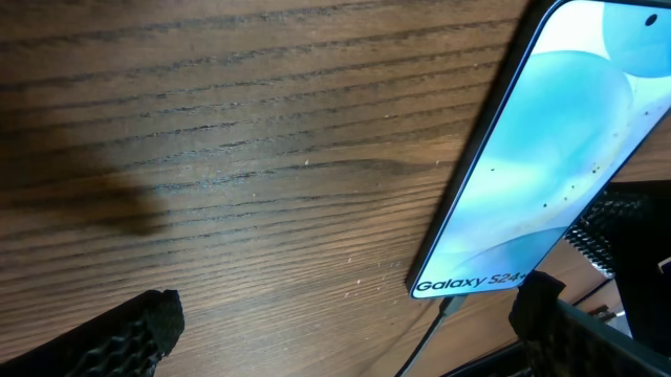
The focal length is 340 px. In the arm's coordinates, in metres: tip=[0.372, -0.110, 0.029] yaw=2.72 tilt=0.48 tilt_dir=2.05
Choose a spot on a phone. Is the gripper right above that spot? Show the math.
Phone: pixel (579, 101)
Spot straight below the gripper: (293, 214)
Offset right in the image ≈ 0.106 m
Offset up in the image ≈ 0.031 m
Image right, in the arm's axes = (cos(yaw), sin(yaw)) = (cos(2.72), sin(2.72)) = (-0.912, 0.409)
Image up, in the arm's axes = (-sin(yaw), cos(yaw)) = (-0.409, -0.912)
Move = offset right · image right + offset up · image up = 0.106 · (-0.912, 0.409) + 0.031 · (-0.409, -0.912) = (-0.109, 0.015) m
Target = tip + move = (0.372, -0.110) + (-0.109, 0.015) = (0.263, -0.095) m
Distance to move = √((-0.109)² + 0.015²) = 0.110 m
Lined up (within 0.02 m)? 0.110 ≥ 0.02, so no
